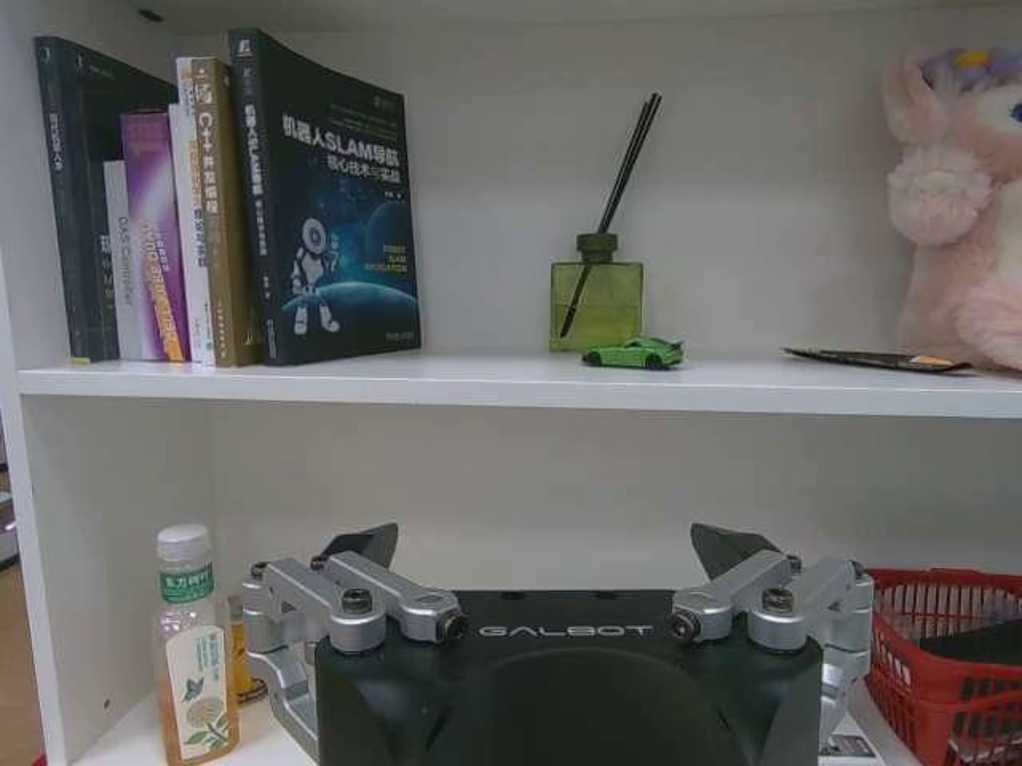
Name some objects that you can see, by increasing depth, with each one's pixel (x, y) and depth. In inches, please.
pink plush toy: [955, 192]; 18.0 in
book: [184, 138]; 19.1 in
green toy car: [639, 351]; 19.2 in
book: [233, 307]; 19.3 in
book: [149, 160]; 19.8 in
red plastic basket: [947, 712]; 19.9 in
book: [85, 91]; 19.9 in
clear bottle with white cap: [192, 637]; 20.3 in
book: [128, 286]; 21.1 in
book: [326, 165]; 21.4 in
green glass reed diffuser: [598, 299]; 24.1 in

